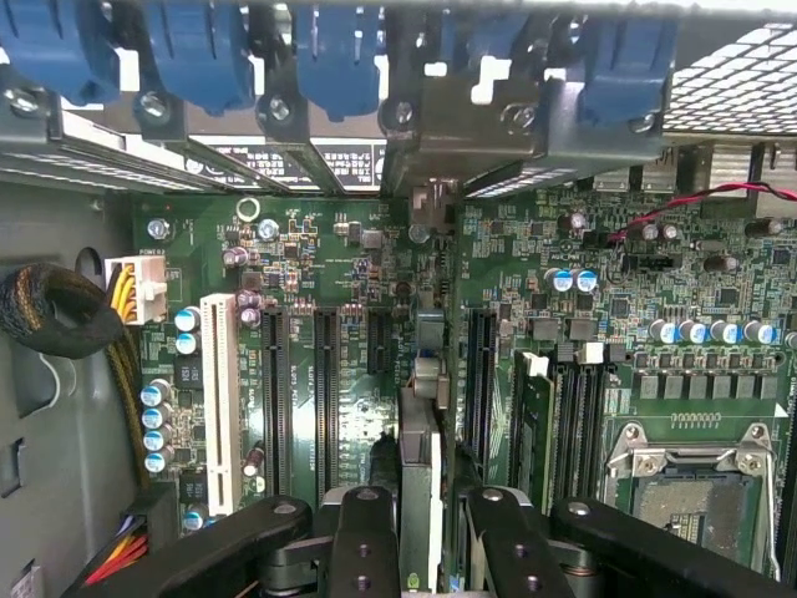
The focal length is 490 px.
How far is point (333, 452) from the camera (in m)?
0.202
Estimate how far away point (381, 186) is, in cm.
17.2
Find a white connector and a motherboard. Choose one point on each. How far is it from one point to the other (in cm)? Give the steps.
White connector: pixel (147, 267), depth ≈ 17.4 cm
Motherboard: pixel (620, 373), depth ≈ 20.5 cm
Offset in the image plane ≈ 18.7 cm
Depth offset = 20.5 − 17.4 = 3.1 cm
Distance = √(offset in the image plane² + depth offset²) = √(18.7² + 3.1²) = 19.0 cm
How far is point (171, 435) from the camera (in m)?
0.197
